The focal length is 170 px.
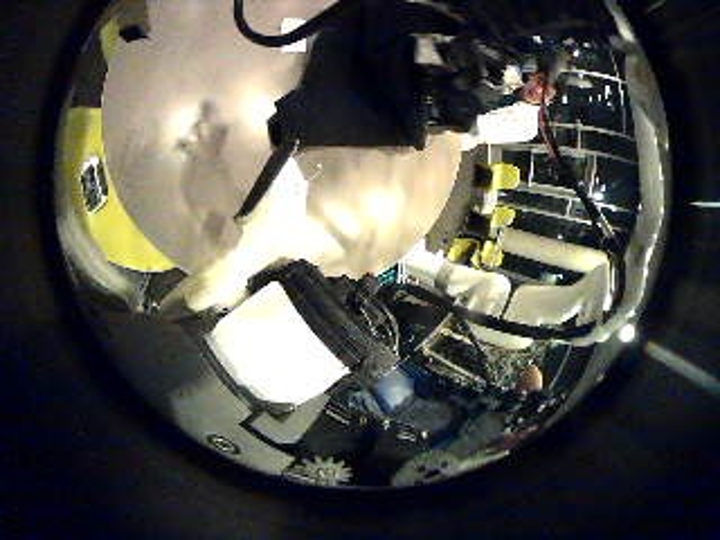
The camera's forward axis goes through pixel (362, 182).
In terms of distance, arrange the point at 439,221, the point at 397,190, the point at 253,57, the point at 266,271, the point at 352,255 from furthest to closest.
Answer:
the point at 439,221 > the point at 397,190 > the point at 352,255 > the point at 266,271 > the point at 253,57

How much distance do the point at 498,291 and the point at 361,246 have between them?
35.0 cm

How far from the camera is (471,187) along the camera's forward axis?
2.690 m

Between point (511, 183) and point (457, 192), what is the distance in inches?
48.17

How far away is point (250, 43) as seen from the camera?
0.151 meters

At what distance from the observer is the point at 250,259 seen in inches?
7.55

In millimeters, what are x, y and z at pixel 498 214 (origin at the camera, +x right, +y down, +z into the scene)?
(2618, 630, 2695)

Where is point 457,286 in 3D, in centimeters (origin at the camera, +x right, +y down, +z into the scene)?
(25.3, 27.8, 36.9)

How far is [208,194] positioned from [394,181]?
0.312 m

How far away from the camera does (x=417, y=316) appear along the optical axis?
15.67 inches

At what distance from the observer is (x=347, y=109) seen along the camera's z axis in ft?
0.758

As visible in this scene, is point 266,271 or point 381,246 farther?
point 381,246

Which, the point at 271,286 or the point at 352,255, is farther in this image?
the point at 352,255

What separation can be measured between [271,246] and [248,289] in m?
0.079

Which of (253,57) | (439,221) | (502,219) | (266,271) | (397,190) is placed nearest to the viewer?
(253,57)

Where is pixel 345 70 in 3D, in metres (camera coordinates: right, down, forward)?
(-0.025, -0.163, 0.221)

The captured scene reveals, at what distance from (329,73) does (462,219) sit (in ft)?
10.058

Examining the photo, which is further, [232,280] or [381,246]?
[381,246]

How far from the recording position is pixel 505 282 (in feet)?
0.957

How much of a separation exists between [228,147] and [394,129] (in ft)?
0.849

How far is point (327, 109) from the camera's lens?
21.2 cm

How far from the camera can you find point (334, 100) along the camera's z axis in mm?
215

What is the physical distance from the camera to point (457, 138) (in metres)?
0.520
